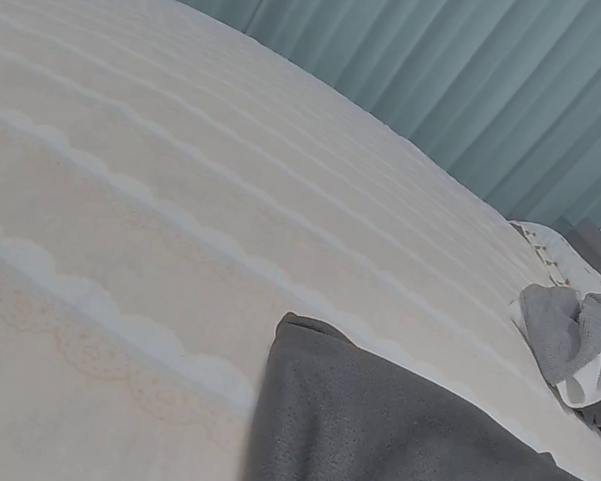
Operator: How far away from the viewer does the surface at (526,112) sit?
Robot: 138.9cm
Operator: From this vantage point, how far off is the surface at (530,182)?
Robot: 149.4cm
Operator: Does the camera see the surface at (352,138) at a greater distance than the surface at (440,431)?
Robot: yes
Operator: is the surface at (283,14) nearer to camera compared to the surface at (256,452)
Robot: no
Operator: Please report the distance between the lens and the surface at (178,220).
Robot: 18.3cm
